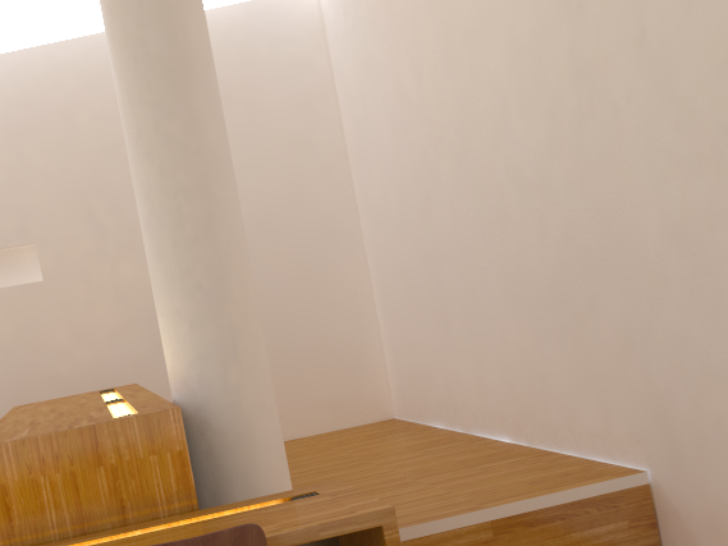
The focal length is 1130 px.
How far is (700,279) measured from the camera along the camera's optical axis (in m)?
3.93

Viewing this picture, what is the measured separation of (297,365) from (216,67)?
2.15m

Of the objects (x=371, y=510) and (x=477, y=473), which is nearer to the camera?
(x=371, y=510)

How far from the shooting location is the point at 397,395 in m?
7.93

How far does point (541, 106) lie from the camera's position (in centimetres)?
491

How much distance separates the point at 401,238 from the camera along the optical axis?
7.22 metres

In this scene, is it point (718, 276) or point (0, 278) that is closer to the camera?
point (718, 276)

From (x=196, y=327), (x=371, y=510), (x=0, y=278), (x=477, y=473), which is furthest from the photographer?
(x=0, y=278)

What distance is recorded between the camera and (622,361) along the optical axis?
181 inches

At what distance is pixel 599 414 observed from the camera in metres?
4.87

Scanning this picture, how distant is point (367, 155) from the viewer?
7624 mm

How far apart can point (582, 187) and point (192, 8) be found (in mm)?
1761

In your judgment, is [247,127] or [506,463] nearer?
[506,463]

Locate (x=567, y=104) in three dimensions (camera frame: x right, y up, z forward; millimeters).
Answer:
(828, 687, 4679)

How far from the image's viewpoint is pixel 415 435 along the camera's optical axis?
6.91 meters

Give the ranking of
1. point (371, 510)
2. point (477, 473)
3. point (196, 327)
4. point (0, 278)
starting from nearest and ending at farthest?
1. point (371, 510)
2. point (196, 327)
3. point (477, 473)
4. point (0, 278)

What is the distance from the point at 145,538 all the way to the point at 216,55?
4884 mm

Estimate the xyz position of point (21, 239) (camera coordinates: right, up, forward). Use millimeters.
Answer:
(-2285, 221, 7512)

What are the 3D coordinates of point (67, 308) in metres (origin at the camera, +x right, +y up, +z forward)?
(-1.99, -0.24, 7.55)

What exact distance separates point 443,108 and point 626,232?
6.35ft

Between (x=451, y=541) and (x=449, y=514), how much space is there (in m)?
0.11

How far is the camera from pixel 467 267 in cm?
613

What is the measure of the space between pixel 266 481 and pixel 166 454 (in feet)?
2.10
